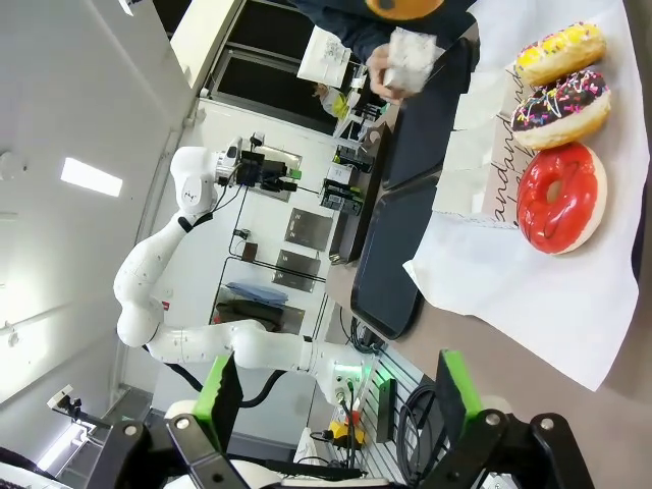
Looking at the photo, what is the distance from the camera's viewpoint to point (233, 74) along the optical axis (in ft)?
14.04

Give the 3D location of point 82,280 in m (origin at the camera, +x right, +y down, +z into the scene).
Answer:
(-2.339, 0.276, 2.984)

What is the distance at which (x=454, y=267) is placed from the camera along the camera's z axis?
395 mm

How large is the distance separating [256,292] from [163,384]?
1.71 m

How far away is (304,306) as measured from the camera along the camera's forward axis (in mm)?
4898

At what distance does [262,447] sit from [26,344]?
119.54 inches

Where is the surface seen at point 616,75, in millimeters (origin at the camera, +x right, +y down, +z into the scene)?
(232, -141, 204)

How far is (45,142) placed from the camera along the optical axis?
205.0 centimetres

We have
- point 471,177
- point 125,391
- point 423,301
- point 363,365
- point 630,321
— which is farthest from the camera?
point 125,391

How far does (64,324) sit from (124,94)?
2.21 m

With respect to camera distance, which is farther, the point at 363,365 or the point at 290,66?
the point at 290,66

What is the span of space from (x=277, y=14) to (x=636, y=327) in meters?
5.10

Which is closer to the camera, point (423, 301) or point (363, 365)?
point (423, 301)

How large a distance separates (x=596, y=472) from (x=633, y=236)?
0.16 m

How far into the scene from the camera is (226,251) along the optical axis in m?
4.53

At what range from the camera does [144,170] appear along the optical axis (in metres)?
3.71

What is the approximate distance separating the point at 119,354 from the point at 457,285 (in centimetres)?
466.8

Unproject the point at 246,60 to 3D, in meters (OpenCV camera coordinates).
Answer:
(-1.044, -2.472, 4.259)

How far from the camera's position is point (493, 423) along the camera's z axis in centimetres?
8.4

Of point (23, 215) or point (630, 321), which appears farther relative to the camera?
point (23, 215)

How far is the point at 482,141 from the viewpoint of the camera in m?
0.34

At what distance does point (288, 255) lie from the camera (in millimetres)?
4737

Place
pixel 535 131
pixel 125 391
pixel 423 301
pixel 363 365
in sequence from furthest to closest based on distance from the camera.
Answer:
pixel 125 391 > pixel 363 365 > pixel 423 301 > pixel 535 131
